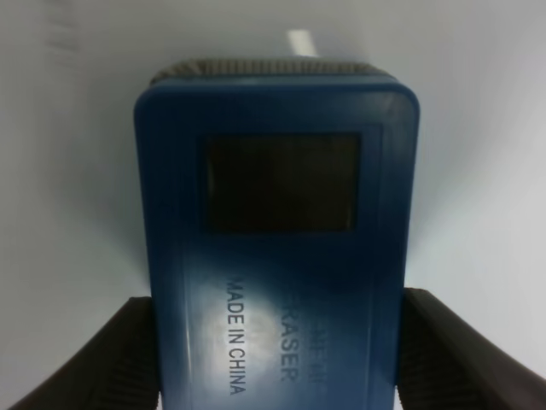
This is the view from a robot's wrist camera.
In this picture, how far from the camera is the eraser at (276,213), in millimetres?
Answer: Depth: 98 millimetres.
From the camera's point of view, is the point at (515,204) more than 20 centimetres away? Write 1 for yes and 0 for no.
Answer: 0
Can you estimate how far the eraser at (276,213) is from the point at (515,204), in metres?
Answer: They're about 0.067 metres apart.
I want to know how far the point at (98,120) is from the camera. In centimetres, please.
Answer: It's 11.3 centimetres away.
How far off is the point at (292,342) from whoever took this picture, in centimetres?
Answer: Approximately 10.6 centimetres.
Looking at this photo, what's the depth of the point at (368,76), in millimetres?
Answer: 98 millimetres from the camera.
